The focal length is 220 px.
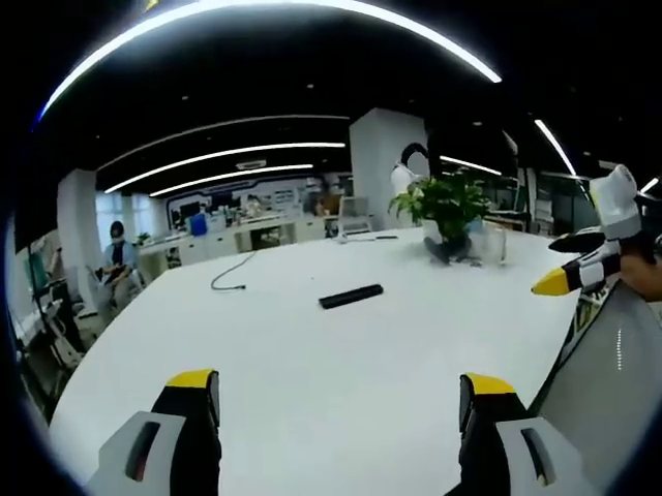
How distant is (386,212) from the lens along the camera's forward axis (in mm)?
2885

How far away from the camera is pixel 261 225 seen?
8.091 feet

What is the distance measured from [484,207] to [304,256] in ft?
2.356

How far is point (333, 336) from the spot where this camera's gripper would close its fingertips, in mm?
240

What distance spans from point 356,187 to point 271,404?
11.941 feet

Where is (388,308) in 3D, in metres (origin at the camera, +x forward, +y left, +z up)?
(0.427, -0.093, -0.088)

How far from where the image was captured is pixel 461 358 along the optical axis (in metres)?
0.259

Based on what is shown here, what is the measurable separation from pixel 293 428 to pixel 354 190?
12.110 ft

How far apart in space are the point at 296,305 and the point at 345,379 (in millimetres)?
248

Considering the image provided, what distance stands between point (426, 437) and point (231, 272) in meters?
0.779

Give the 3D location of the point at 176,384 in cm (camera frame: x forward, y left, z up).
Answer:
(6.8, 7.7, -5.6)

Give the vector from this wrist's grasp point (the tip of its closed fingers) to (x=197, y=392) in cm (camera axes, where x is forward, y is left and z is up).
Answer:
(-5.6, 6.2, -0.6)

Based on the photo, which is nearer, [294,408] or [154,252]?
[294,408]

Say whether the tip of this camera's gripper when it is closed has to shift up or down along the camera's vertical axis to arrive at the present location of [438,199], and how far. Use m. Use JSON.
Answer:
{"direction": "up", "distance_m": 0.281}

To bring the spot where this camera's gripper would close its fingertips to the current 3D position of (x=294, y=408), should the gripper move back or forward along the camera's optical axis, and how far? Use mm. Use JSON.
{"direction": "forward", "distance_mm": 85}

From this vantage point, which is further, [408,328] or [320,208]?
[320,208]

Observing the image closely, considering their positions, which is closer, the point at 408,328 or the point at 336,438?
the point at 336,438

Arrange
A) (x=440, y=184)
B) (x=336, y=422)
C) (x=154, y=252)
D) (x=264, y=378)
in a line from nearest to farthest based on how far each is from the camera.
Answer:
(x=336, y=422)
(x=264, y=378)
(x=440, y=184)
(x=154, y=252)

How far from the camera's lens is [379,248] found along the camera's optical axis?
0.906m

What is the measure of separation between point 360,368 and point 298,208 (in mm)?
3289

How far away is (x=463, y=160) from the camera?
354.0 centimetres

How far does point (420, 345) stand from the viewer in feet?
1.002

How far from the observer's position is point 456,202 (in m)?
0.653

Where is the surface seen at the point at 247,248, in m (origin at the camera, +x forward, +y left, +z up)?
(2.943, 1.358, 0.231)

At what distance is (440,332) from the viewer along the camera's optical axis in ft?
1.082

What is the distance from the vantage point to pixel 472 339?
29.4 cm

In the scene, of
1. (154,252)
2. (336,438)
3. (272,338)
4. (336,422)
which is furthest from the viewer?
(154,252)
